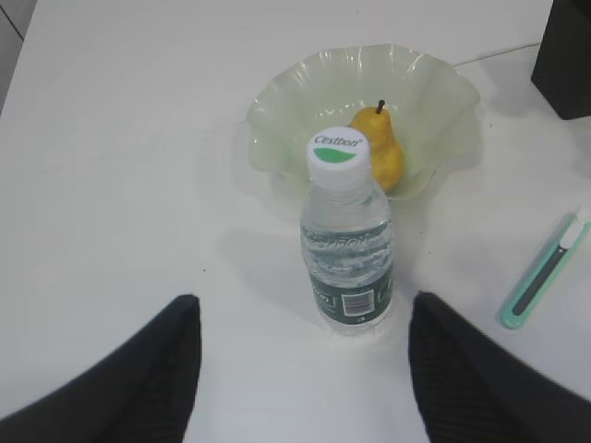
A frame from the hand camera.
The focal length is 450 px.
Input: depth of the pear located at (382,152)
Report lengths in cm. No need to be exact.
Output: 39 cm
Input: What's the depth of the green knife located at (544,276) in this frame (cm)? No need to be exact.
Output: 35 cm
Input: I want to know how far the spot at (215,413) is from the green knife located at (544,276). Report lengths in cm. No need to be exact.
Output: 27 cm
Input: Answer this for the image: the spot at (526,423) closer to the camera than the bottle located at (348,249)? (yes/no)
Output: Yes
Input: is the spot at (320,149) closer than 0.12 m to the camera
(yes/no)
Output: No
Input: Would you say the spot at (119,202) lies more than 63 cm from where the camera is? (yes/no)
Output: No
